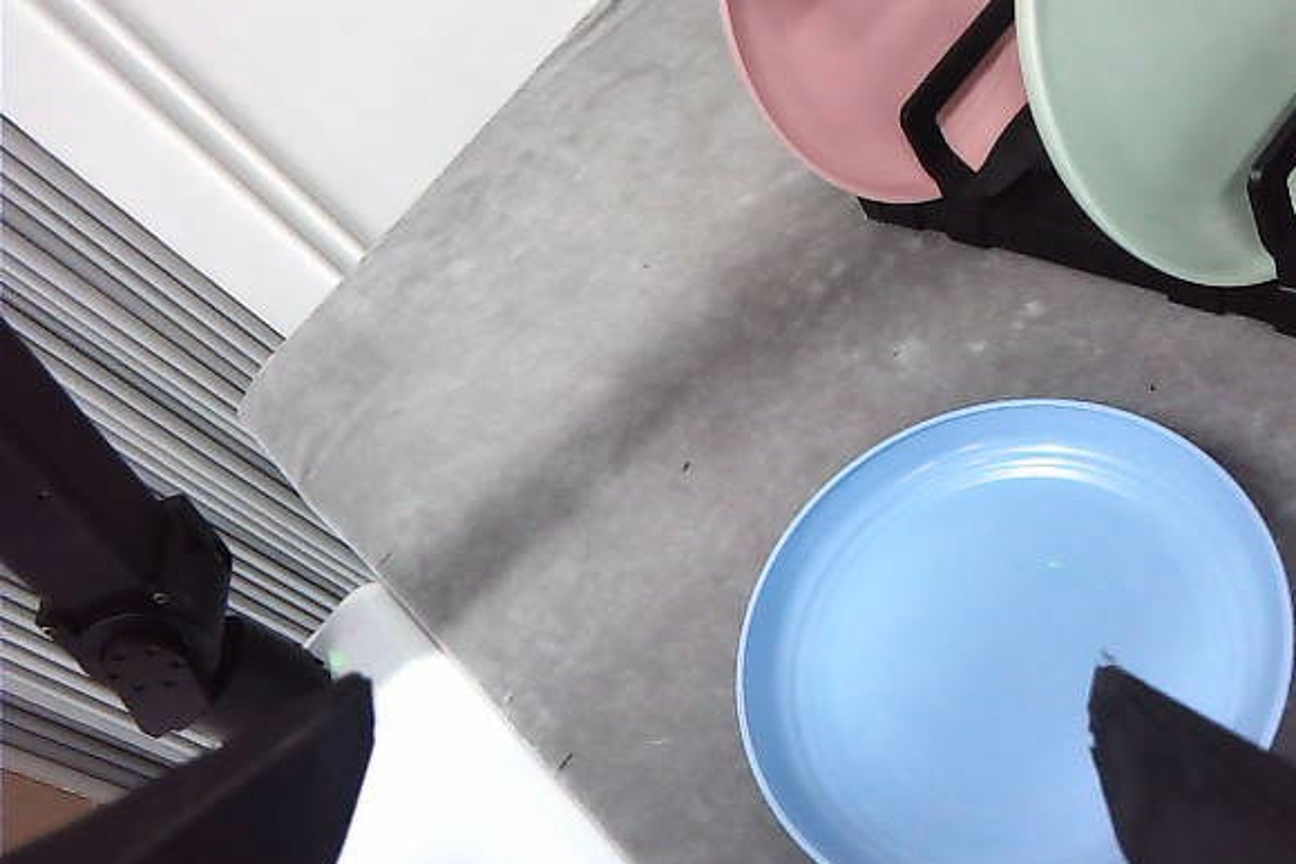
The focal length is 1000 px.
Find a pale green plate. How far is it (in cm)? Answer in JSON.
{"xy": [1169, 41], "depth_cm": 36.7}
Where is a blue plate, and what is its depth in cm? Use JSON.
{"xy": [1020, 543], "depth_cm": 39.3}
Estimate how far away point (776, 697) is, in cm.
40.0
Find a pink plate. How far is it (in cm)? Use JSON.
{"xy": [841, 27], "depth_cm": 49.5}
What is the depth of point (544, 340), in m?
0.662
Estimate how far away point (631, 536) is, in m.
0.518
